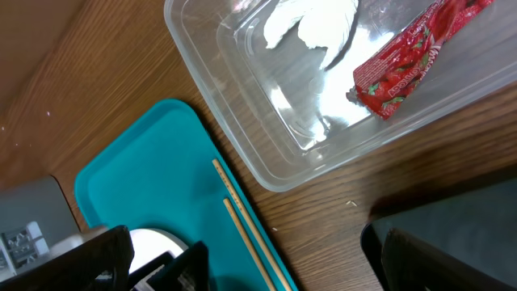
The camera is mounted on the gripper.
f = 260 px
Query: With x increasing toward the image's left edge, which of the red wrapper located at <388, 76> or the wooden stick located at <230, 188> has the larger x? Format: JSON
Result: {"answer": "the wooden stick"}
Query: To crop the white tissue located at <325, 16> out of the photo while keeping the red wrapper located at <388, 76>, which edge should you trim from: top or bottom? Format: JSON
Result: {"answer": "top"}
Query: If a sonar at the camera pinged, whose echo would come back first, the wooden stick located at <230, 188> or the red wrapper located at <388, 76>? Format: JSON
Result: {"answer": "the red wrapper"}
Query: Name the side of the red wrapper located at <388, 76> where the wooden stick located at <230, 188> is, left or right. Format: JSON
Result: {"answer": "left"}
